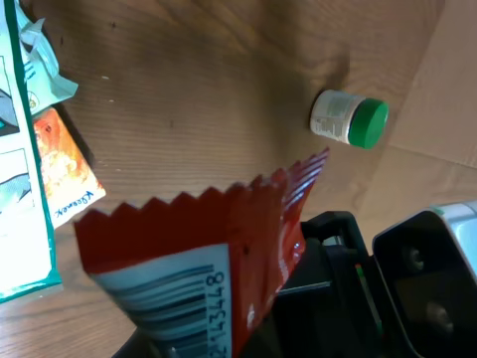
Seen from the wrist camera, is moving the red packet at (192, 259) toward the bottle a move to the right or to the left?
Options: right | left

right

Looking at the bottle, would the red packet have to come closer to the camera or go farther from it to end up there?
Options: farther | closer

farther

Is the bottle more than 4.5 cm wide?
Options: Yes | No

Yes

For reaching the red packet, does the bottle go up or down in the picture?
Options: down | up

down

